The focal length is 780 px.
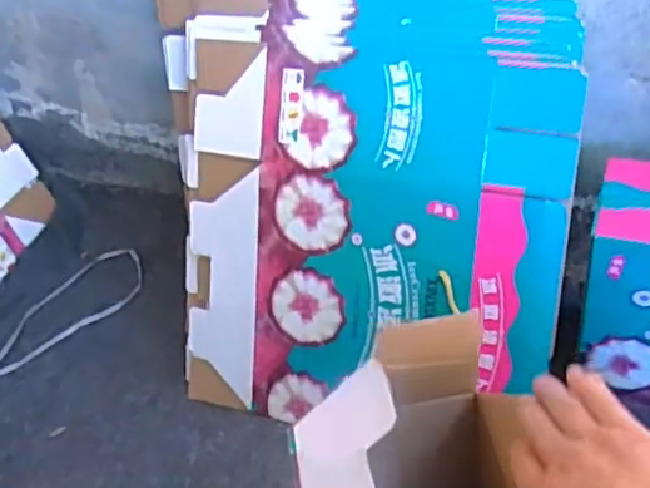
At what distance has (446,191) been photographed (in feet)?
2.815

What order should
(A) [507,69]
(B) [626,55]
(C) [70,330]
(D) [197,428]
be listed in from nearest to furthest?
1. (A) [507,69]
2. (B) [626,55]
3. (D) [197,428]
4. (C) [70,330]

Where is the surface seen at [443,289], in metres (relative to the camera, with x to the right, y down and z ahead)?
(0.136, 0.051, 0.887)

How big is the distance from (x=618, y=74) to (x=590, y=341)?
32.4 centimetres

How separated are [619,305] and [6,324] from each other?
87.3 cm

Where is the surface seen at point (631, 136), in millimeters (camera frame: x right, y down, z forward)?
(392, -138, 979)

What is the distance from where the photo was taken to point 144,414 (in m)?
1.056

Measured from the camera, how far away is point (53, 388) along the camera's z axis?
3.707 ft

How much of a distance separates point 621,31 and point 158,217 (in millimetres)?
804

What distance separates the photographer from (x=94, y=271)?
4.194 feet

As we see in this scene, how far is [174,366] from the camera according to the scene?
110.5cm

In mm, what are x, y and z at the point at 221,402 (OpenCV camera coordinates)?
(-135, 207, 1038)

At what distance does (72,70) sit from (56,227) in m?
0.278

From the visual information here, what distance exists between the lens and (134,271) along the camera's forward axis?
126.8 cm

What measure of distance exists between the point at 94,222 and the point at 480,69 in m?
0.786

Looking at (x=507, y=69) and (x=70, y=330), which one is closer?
(x=507, y=69)

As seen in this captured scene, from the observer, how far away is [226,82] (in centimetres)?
95.3

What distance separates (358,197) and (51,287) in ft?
1.944

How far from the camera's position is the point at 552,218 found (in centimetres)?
82.4

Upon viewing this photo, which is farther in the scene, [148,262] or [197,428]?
[148,262]

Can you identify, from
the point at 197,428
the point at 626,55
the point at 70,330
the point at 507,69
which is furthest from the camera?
the point at 70,330

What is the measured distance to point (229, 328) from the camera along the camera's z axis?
1.018 meters
